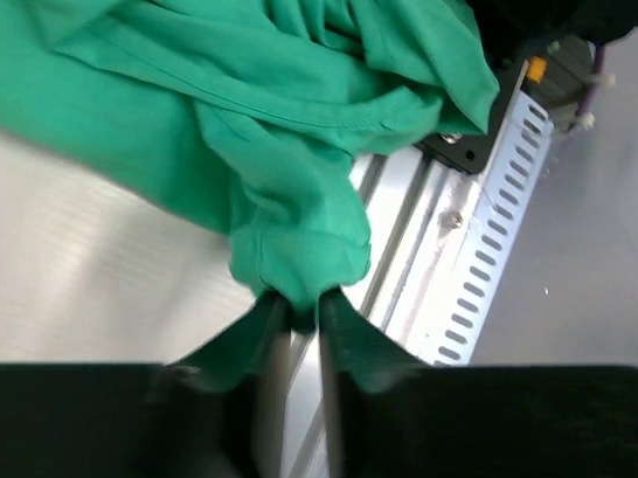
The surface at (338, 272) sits 13.3 cm from the camera.
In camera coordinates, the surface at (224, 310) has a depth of 23.9 cm.
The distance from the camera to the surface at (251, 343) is 9.0 cm.
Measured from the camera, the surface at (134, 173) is 20.5 cm away.
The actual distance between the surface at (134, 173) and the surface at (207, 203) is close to 3.5 cm.
